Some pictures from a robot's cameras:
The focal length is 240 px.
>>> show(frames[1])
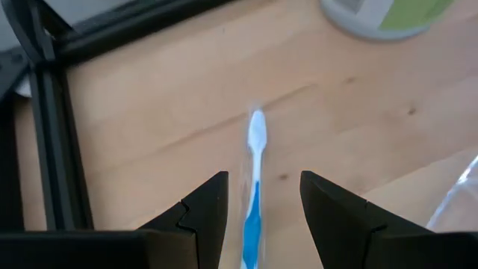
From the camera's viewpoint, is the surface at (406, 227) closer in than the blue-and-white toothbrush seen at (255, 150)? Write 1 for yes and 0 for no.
1
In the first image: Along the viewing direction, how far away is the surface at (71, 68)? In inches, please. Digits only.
8.9
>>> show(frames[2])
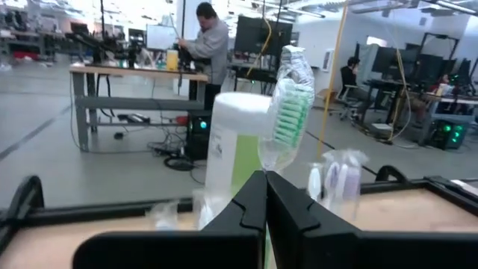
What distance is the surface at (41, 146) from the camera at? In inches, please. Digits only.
94.4
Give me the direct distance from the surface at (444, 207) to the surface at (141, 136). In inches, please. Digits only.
118.9
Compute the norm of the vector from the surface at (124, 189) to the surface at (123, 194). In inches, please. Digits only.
3.9
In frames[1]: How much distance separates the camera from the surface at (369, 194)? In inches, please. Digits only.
6.6
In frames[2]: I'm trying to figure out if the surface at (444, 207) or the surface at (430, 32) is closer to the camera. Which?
surface at (444, 207)
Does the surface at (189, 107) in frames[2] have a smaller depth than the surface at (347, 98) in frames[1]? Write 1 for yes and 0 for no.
0
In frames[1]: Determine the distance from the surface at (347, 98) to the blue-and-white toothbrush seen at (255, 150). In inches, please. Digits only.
3.3
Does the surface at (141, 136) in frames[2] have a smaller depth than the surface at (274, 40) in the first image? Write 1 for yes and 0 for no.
0
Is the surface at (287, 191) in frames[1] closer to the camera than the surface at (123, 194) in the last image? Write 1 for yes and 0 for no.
1
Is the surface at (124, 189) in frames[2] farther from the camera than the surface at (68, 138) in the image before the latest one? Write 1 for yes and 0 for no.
1
